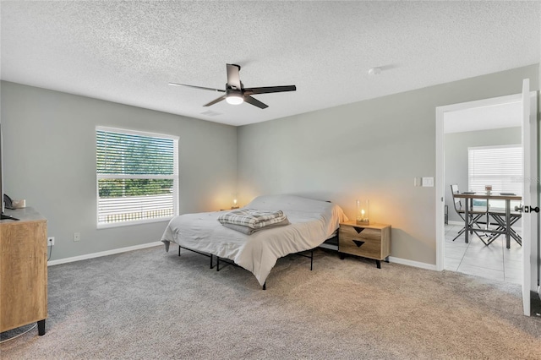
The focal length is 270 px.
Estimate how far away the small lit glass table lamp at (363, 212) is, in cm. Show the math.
Edges: (362, 200), (362, 224)
True size: about 36.8 cm
Size in the image = 224 - 200 = 24 px
Distance = focal length * true size / size in the image = 270 * 36.8 / 24 = 414.0 cm
